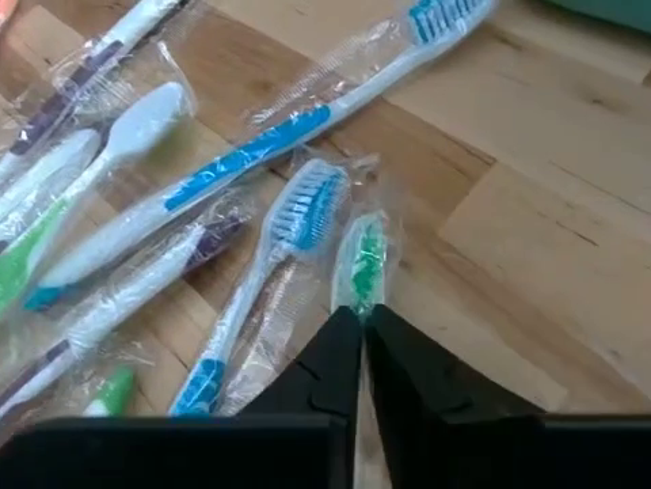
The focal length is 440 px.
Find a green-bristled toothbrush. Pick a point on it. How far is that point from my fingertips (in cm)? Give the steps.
Where the fingertips would meet: at (369, 318), depth ≈ 10.9 cm
Green-bristled toothbrush: at (361, 264), depth ≈ 11.8 cm
Forward = object depth - fingertip depth = 11.8 - 10.9 = 0.9 cm
Right of the fingertips ≈ -0.1 cm
Down from the fingertips ≈ -1.3 cm
Total distance = √(forward² + right² + down²) = √(0.9² + (-0.1)² + (-1.3)²) = 1.6 cm
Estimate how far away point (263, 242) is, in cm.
12.9
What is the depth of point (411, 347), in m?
0.079
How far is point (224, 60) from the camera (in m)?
0.170
